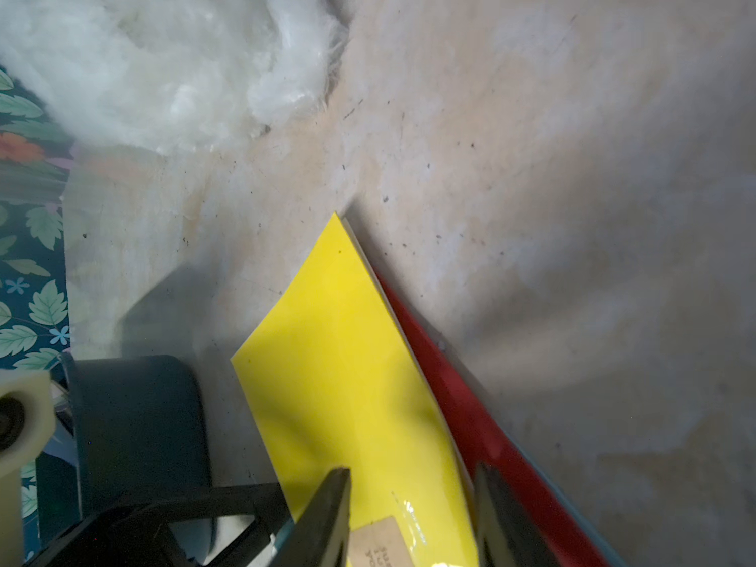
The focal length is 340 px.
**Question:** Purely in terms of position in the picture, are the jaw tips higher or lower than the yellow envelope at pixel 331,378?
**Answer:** In the picture, the jaw tips appear lower than the yellow envelope at pixel 331,378.

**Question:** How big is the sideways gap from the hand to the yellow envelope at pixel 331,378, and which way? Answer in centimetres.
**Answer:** Just about 2.9 centimetres to the left.

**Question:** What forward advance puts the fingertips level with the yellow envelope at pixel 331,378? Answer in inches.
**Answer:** That'd be 1.9 inches.

